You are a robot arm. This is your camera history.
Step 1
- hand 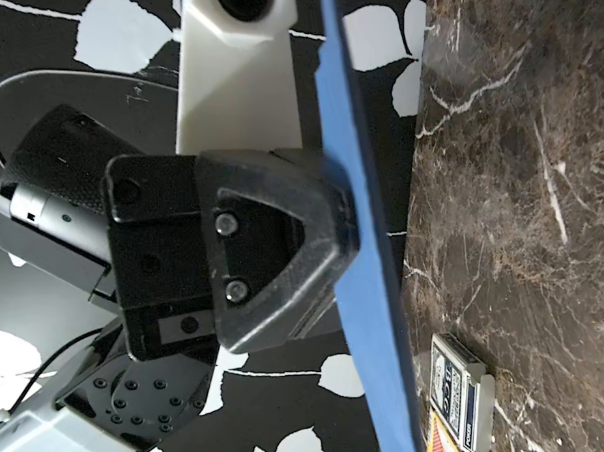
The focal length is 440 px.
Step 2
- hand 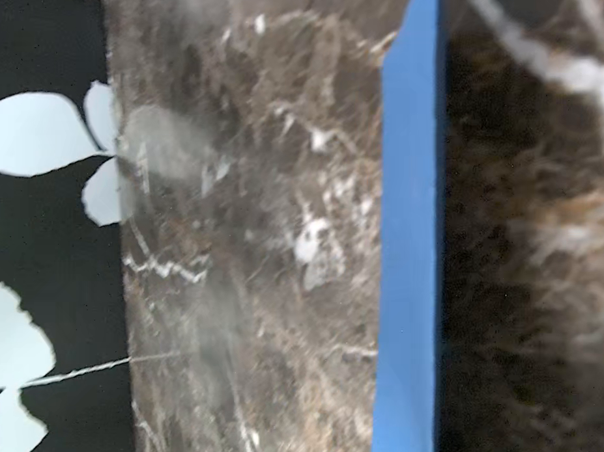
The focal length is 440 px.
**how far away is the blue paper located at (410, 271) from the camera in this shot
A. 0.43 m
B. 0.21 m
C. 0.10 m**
C. 0.10 m

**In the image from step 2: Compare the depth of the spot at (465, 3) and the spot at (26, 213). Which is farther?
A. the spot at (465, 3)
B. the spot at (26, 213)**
B. the spot at (26, 213)

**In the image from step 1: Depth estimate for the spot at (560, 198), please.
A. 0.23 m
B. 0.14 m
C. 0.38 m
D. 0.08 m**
A. 0.23 m

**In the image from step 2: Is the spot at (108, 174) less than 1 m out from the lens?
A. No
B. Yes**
B. Yes

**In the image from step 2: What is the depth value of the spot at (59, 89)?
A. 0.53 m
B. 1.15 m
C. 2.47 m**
A. 0.53 m

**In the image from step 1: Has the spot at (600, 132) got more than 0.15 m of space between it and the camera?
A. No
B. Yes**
B. Yes

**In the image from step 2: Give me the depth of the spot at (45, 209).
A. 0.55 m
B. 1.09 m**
A. 0.55 m

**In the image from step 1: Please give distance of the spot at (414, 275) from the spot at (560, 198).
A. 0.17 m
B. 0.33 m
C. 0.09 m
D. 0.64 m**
B. 0.33 m

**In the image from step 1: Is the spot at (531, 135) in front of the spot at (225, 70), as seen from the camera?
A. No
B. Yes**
A. No

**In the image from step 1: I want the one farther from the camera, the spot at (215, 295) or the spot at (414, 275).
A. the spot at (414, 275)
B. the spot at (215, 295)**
A. the spot at (414, 275)

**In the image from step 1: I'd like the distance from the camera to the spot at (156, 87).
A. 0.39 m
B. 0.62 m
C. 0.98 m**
B. 0.62 m

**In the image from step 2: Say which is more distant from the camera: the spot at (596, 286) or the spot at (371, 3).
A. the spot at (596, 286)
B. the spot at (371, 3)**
B. the spot at (371, 3)

